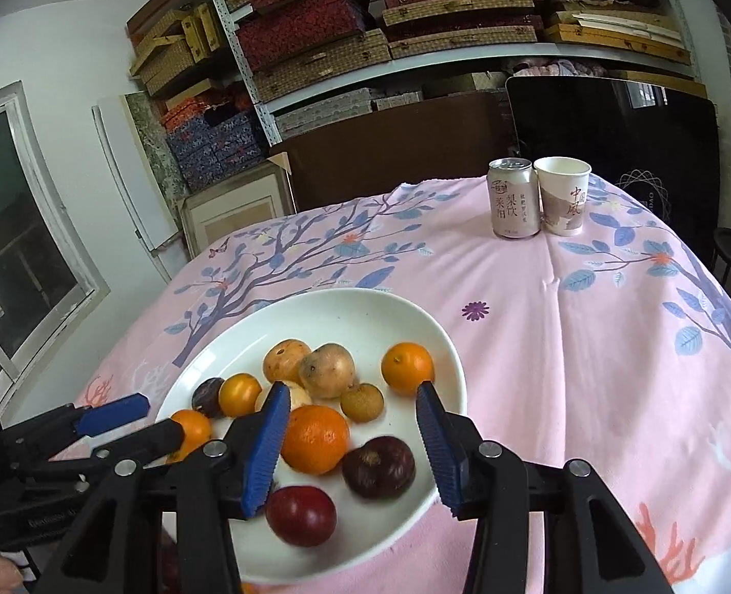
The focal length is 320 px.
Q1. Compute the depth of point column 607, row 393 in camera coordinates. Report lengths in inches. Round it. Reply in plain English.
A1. The estimated depth of point column 607, row 393 from the camera is 6 inches.

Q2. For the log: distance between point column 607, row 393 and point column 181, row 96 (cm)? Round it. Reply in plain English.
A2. The distance separating point column 607, row 393 and point column 181, row 96 is roughly 182 centimeters.

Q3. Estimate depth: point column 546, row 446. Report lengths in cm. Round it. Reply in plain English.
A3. The range from the camera to point column 546, row 446 is 15 centimeters.

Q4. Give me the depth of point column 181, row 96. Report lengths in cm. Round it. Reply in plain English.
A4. Seen from the camera, point column 181, row 96 lies at a depth of 115 centimeters.

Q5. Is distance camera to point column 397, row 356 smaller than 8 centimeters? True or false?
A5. False.

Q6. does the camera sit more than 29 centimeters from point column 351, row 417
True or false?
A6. False.

